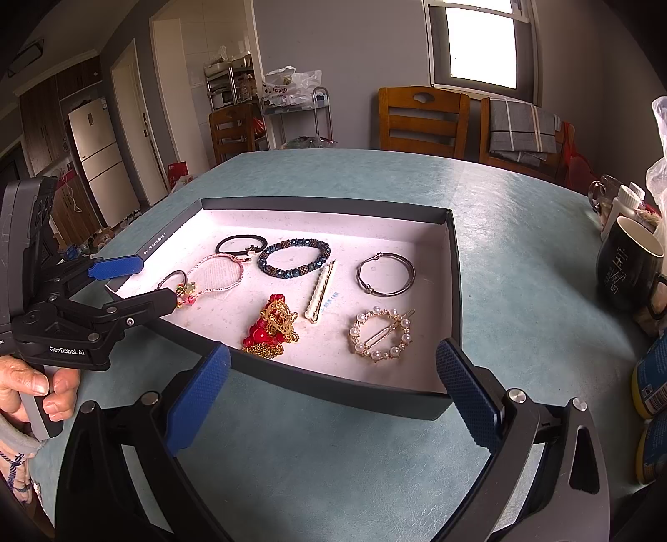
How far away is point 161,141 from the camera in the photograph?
1.827m

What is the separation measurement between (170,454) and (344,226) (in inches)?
9.25

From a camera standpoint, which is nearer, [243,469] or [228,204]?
[243,469]

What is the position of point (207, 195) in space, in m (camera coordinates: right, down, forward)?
(-0.225, -0.144, 0.416)

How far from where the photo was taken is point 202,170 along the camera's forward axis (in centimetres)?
215.9

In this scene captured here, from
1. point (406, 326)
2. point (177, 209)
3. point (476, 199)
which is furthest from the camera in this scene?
point (177, 209)

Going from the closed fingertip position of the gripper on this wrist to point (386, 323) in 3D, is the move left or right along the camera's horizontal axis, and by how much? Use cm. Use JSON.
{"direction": "right", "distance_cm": 3.7}

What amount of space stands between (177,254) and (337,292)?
0.205 meters

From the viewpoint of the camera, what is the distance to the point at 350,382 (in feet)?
0.343

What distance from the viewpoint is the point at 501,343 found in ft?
0.483

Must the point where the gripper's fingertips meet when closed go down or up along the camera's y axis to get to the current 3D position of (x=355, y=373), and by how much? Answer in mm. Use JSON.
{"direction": "down", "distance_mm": 24}

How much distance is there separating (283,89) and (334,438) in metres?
1.247

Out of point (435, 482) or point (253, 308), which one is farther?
point (253, 308)

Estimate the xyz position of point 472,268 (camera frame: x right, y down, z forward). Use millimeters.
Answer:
(128, -5, 207)

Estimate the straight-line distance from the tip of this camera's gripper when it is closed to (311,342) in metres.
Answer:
0.042

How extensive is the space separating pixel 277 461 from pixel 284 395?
1.66 inches

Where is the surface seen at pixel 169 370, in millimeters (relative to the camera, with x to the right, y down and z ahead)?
(-122, 73, 157)

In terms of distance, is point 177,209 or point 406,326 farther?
point 177,209

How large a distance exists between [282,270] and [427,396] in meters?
0.162

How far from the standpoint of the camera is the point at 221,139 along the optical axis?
151.6 cm

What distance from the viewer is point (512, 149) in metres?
0.716

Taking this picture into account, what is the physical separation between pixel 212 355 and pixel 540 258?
298 mm

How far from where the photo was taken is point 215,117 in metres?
1.403

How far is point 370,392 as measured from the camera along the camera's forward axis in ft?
0.346

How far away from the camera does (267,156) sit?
0.558 metres

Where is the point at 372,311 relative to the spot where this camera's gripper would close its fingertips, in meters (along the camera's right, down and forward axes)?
(0.028, -0.011, 0.044)

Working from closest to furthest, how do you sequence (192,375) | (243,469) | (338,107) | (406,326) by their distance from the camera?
(192,375) < (243,469) < (406,326) < (338,107)
